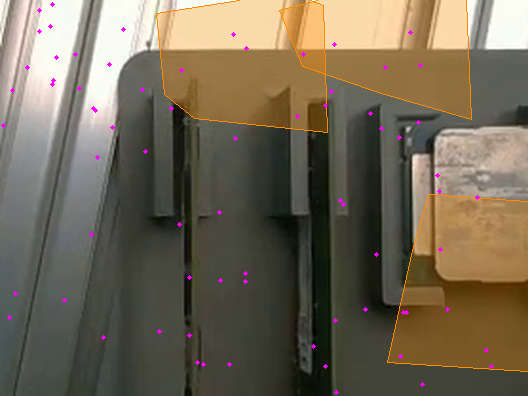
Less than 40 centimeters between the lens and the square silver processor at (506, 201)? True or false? True
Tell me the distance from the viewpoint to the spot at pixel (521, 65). 24.1 centimeters
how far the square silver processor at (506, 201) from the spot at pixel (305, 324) 6.6 centimeters
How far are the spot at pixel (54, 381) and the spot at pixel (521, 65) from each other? 17.0 centimeters
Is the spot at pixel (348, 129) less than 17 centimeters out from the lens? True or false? False
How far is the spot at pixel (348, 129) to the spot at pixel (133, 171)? 6.4 centimeters
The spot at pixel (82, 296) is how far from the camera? 21.9 centimeters
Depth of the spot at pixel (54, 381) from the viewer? 21.7 centimeters
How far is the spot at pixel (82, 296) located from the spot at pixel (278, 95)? 8.3 centimeters
